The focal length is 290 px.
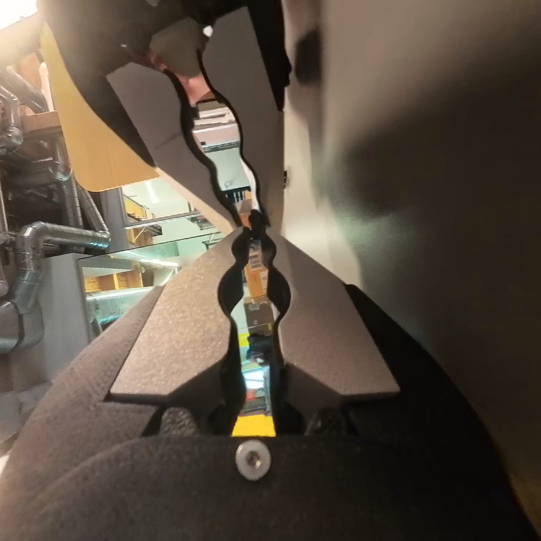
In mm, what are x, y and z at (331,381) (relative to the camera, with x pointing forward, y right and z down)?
(69, 13, 25)

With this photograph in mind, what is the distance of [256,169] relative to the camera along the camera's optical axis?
13.9 cm

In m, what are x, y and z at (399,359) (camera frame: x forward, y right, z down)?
(0.075, 0.031, 0.022)

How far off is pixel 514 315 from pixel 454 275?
0.014m

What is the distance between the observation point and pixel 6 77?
2.437 meters

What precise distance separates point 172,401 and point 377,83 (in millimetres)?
92

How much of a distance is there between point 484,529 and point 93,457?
2.48 inches

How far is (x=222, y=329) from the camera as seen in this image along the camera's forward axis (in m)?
0.080

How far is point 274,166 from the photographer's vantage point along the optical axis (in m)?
0.140

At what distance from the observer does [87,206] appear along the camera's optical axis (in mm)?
3519

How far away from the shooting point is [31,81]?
9.773ft

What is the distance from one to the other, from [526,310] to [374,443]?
3.4 cm

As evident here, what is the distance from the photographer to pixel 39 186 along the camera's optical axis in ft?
9.879

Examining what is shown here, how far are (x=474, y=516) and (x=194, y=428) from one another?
0.047 metres

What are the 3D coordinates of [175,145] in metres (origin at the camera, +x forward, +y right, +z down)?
(0.132, -0.045, -0.058)

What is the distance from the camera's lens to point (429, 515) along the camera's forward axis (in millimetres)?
47

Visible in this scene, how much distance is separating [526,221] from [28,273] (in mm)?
3288

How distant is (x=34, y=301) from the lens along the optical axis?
102.12 inches
